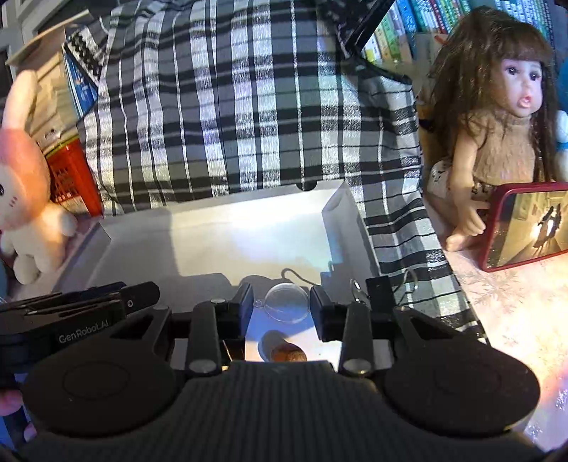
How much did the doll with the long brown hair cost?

The photo doesn't show what the doll cost, so I can't tell.

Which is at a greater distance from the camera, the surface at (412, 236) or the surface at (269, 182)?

surface at (269, 182)

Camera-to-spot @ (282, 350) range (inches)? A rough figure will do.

6

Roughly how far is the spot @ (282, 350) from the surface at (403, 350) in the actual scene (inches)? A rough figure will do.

4

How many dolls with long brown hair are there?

Just one

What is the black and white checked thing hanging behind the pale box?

It is a piece of checked cloth.

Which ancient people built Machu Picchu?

The Inca

